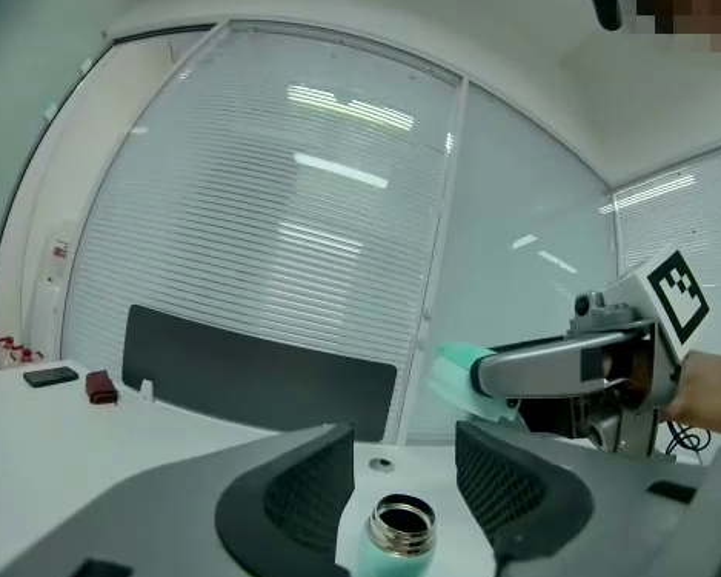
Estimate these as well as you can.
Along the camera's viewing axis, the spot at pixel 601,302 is 12.4 cm out.
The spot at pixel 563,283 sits 82.6 cm from the camera.
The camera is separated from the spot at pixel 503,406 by 11.4 cm.
